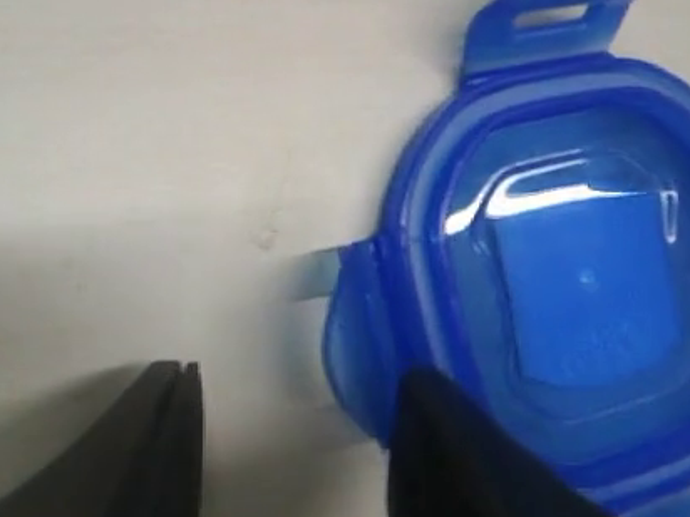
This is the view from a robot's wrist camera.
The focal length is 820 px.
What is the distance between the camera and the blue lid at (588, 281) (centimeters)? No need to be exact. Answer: Looks like 16cm.
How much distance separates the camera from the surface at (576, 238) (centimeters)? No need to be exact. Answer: Around 16cm.
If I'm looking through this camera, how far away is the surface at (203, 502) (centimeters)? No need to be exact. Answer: Maybe 14cm.
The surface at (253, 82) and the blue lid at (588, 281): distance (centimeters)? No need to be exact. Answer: Just about 7cm.
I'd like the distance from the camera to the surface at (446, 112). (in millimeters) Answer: Estimated at 151mm.
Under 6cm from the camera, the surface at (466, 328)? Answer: no
